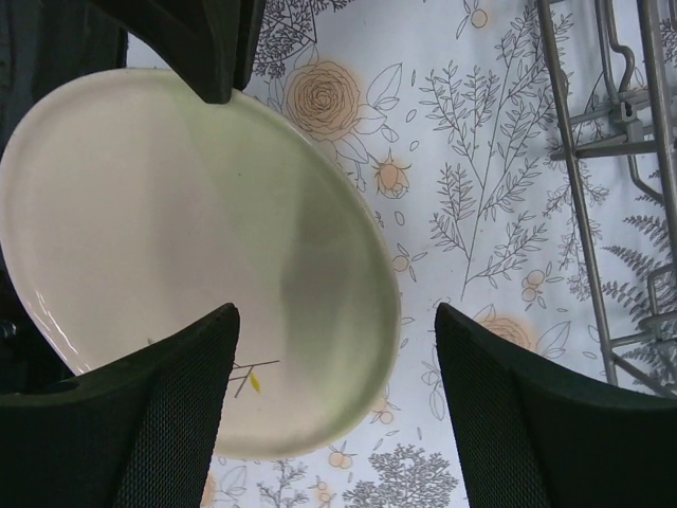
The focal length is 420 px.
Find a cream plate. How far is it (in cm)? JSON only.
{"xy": [159, 206], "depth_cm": 19.1}
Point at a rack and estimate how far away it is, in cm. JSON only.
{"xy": [628, 142], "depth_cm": 21.4}
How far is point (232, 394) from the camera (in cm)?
22.8
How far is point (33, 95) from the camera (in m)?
0.226
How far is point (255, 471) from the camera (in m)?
0.270
